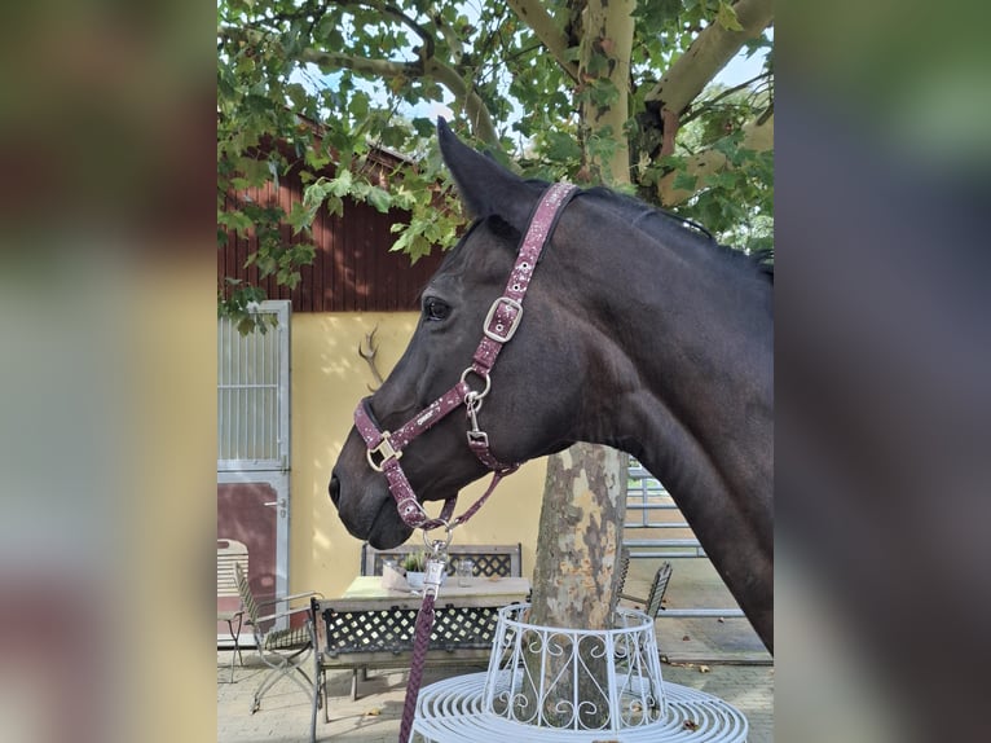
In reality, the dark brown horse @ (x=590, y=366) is 0.63m wide.
